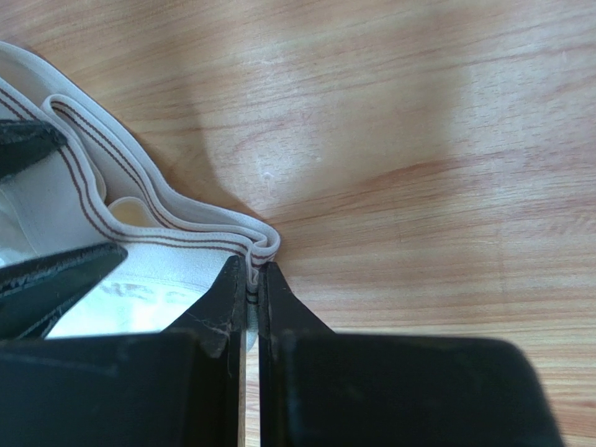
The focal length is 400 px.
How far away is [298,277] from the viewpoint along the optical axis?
0.505 ft

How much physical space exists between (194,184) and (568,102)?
0.115 meters

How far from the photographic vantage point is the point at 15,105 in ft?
0.440

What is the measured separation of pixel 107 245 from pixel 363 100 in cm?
9.4

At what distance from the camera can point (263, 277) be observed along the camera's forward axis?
121mm

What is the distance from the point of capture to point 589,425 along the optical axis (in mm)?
150

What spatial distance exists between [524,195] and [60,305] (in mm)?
138

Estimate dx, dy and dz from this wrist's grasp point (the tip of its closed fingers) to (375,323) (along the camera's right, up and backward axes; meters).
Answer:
(0.044, -0.021, -0.006)

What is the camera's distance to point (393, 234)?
0.136m

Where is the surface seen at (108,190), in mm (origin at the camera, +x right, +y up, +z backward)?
(-72, 13, -146)

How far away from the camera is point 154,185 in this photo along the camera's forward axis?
14.6 cm

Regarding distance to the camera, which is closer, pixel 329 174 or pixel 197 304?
pixel 197 304

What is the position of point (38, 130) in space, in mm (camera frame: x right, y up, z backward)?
(-90, 32, -129)

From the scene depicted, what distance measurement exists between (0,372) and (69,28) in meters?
0.141

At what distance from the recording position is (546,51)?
0.342 ft

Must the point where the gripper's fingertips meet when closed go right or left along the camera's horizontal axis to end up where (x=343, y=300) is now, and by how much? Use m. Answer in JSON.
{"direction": "right", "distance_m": 0.032}

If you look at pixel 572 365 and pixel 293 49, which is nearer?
pixel 293 49

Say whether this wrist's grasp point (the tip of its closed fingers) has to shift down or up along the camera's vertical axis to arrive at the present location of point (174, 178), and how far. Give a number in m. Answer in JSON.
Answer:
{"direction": "up", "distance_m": 0.034}

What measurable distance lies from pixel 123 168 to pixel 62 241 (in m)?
0.035

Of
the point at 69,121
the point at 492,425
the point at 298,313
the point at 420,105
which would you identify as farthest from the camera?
the point at 69,121

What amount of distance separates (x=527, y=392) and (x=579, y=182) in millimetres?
104

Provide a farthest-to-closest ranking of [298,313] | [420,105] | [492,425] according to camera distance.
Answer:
[420,105] > [298,313] > [492,425]

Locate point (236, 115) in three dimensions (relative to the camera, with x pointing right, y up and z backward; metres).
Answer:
(-0.021, 0.036, -0.131)

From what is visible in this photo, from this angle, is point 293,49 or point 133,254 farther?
point 133,254

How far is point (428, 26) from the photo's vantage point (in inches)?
4.22

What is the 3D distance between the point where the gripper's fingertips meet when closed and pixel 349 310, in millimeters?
39

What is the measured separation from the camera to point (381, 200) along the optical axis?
132 millimetres
